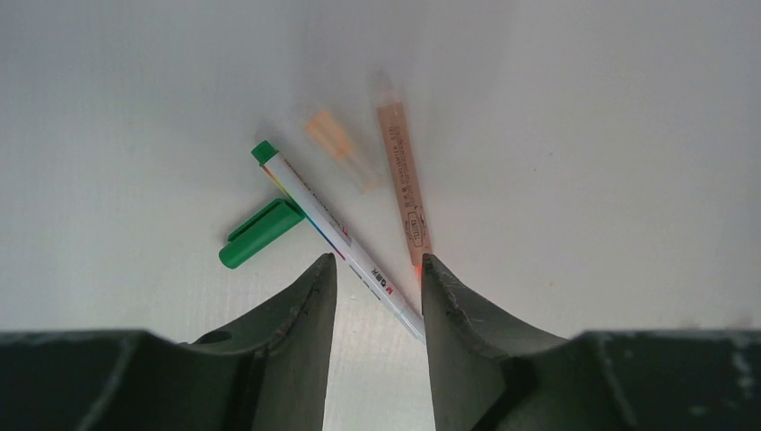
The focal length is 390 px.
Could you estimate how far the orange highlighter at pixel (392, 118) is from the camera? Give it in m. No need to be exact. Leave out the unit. 0.17
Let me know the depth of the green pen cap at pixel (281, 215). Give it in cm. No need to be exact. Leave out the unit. 17
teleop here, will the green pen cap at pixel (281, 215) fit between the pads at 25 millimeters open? Yes
